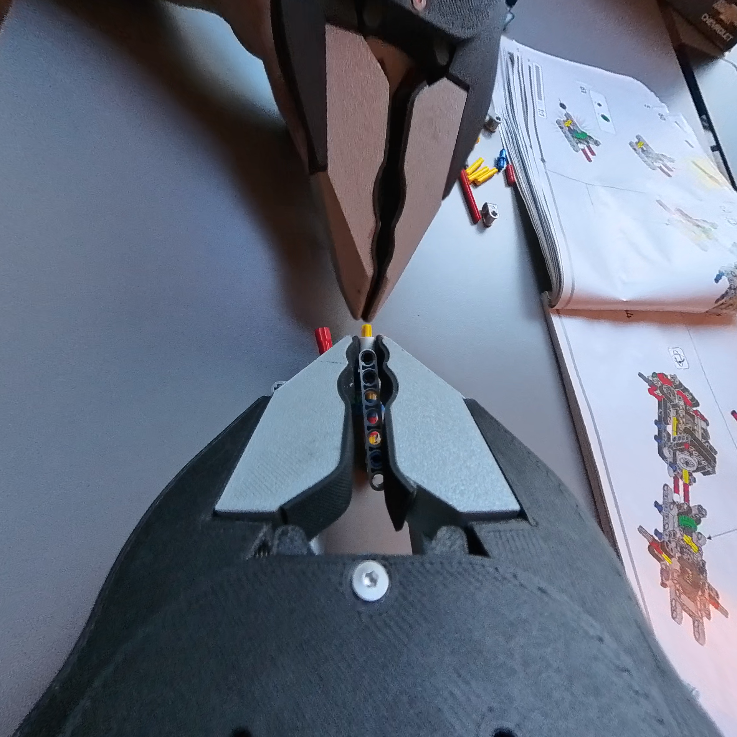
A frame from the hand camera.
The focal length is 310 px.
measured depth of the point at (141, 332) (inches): 6
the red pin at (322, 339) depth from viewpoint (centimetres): 16
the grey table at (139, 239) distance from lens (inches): 6
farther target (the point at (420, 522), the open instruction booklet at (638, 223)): open instruction booklet at (638, 223)
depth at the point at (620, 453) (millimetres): 190
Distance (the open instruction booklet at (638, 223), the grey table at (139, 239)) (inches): 13
